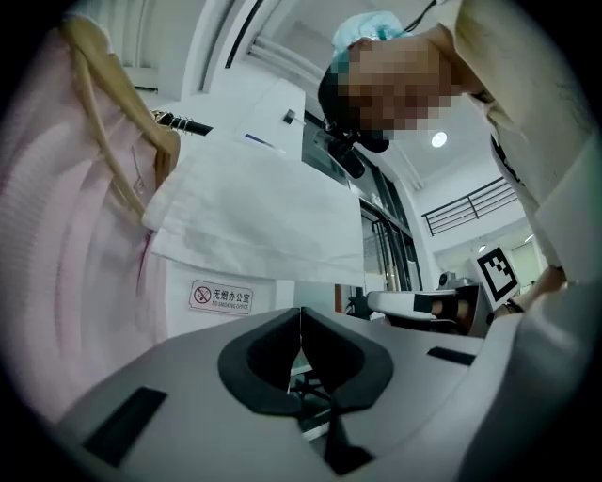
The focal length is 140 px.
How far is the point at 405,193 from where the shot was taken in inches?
145.83

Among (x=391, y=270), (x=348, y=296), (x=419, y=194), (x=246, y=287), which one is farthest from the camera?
(x=419, y=194)

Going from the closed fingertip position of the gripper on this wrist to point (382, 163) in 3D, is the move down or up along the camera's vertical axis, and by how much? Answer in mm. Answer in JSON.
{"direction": "up", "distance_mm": 2226}

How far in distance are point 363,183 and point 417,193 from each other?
342.5 centimetres

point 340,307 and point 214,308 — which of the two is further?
point 340,307

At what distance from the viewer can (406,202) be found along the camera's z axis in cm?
363.2

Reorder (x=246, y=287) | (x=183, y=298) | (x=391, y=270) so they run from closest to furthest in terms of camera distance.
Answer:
(x=183, y=298) < (x=246, y=287) < (x=391, y=270)

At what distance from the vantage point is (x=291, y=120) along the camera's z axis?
44.42 inches

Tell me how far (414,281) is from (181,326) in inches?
151.35

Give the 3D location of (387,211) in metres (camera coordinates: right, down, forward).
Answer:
(1.692, -0.510, 2.476)

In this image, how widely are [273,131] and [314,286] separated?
1.326 metres

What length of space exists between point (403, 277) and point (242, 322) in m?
0.544

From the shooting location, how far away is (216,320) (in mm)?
461

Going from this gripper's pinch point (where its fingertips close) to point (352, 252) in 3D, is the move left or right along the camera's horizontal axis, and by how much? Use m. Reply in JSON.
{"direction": "right", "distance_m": 0.109}

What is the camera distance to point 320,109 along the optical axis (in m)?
2.393

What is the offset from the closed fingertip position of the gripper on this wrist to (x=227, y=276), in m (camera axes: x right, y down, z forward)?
(-0.305, 0.106, 0.429)

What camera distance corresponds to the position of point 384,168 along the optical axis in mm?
3706

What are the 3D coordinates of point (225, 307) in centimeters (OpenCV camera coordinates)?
(-29.5, 27.7, 49.6)

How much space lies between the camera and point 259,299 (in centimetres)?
57.9

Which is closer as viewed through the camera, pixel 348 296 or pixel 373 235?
pixel 348 296

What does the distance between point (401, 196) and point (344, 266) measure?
16.010 feet

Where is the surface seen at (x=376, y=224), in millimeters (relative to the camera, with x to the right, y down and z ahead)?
(1282, -219, 2188)

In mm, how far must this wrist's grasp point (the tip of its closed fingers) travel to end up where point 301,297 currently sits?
1045

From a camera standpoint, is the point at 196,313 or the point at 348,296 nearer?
the point at 196,313

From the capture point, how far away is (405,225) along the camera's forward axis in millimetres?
3481

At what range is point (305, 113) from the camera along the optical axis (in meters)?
2.477

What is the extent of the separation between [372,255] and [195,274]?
6.409 feet
